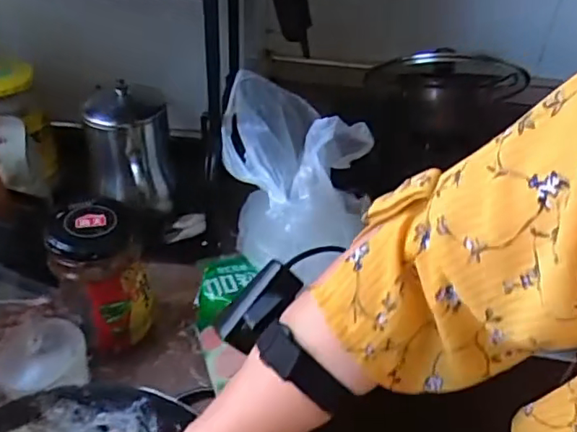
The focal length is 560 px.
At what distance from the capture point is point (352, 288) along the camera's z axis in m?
0.338

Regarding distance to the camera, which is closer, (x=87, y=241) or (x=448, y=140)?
(x=87, y=241)

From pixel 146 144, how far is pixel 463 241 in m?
0.464

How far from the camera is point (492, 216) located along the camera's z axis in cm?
27.2

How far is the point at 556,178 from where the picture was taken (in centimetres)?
24.2

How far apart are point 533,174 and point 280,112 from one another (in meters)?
0.457

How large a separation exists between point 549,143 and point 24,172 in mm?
592

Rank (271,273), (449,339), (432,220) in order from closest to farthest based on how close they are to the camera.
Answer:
(432,220), (449,339), (271,273)

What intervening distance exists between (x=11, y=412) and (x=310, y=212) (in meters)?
0.311

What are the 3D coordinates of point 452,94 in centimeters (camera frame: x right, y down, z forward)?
(23.4, -17.3, 78.1)

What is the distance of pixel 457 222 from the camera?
0.288 m

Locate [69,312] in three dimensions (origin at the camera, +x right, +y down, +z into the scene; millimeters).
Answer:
(-212, 93, 550)

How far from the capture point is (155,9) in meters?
0.559

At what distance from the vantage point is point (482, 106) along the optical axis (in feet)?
2.663

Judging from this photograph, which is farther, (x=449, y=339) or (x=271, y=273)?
(x=271, y=273)

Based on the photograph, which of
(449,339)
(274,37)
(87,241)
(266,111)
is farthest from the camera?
(274,37)

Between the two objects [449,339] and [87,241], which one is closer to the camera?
[449,339]

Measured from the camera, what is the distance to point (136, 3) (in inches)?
21.81

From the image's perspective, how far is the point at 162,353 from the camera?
1.983 ft

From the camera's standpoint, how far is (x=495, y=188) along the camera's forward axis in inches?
10.57

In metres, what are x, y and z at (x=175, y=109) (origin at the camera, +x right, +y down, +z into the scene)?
(-0.163, -0.155, 0.808)

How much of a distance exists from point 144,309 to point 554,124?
17.48 inches

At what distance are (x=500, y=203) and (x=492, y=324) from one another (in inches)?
2.81
